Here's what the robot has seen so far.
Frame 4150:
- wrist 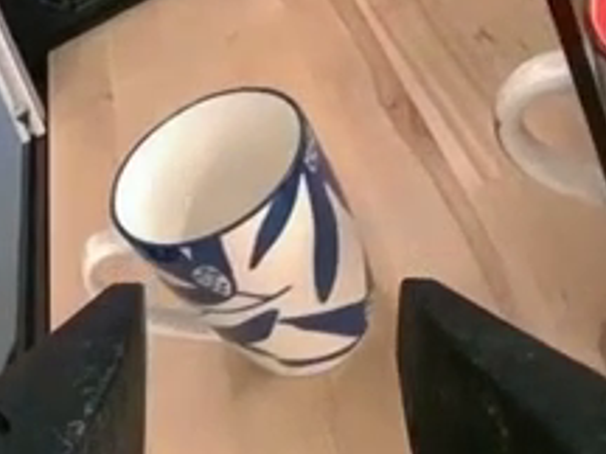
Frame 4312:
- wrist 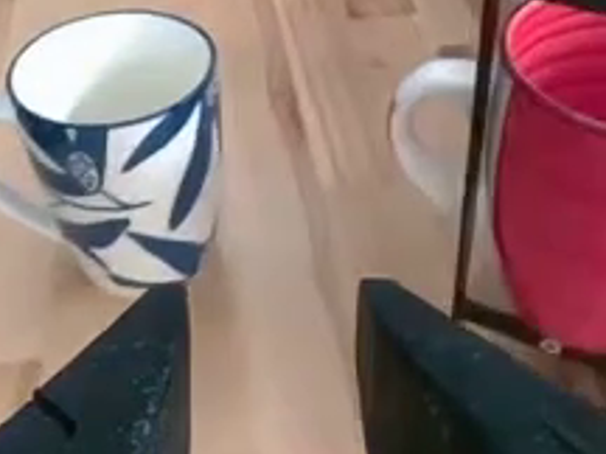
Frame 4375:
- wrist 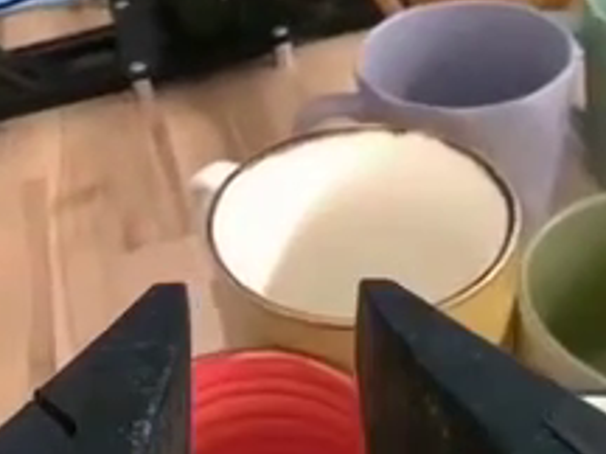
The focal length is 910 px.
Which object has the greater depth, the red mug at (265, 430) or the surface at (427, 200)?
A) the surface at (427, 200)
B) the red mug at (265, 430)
A
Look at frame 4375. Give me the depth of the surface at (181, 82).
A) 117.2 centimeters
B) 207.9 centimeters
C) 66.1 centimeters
C
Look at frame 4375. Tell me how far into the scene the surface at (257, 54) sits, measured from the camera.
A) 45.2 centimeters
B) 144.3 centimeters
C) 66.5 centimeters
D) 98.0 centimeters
C
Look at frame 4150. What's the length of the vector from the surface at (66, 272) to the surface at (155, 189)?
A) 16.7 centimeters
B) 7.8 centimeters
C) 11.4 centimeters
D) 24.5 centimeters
A
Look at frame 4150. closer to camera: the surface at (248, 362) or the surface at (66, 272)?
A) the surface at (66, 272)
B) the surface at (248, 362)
B
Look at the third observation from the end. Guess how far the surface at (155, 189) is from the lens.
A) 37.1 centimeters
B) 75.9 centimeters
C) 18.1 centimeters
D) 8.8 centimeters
A
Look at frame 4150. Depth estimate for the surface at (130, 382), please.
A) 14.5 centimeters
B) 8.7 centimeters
B
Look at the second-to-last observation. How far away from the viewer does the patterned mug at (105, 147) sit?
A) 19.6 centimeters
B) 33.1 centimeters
B
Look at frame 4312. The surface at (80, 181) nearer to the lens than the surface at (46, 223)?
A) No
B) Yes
B
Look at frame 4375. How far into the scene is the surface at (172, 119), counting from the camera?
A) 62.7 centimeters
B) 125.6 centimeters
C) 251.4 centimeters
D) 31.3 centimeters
A
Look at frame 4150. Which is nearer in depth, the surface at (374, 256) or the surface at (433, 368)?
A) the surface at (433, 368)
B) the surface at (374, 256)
A
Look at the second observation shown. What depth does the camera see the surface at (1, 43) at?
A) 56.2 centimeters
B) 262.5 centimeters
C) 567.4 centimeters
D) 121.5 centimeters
A
